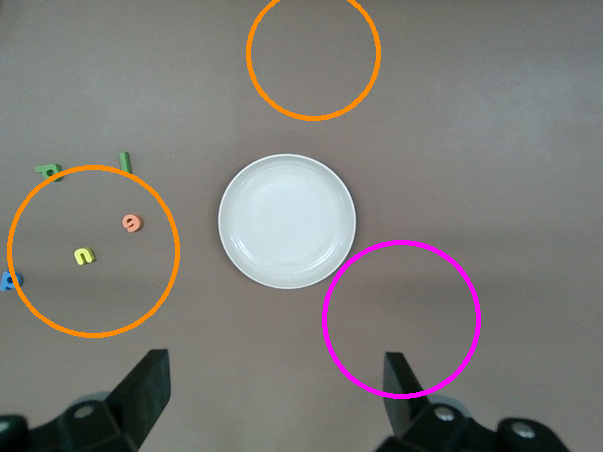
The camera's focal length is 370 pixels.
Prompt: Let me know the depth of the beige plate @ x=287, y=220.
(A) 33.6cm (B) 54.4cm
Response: B

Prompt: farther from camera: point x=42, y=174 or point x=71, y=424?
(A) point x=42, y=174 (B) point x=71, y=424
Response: A

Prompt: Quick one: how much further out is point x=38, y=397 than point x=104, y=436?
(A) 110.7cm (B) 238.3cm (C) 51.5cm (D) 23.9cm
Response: C

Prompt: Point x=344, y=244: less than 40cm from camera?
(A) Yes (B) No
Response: B

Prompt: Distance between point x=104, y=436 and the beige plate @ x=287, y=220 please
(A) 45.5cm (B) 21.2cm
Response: A

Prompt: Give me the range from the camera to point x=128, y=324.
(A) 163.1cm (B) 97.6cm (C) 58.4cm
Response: C

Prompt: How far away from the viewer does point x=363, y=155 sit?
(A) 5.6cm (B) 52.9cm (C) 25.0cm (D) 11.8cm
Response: B

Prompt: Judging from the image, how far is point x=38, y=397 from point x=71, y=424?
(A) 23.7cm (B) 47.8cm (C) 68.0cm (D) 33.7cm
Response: C

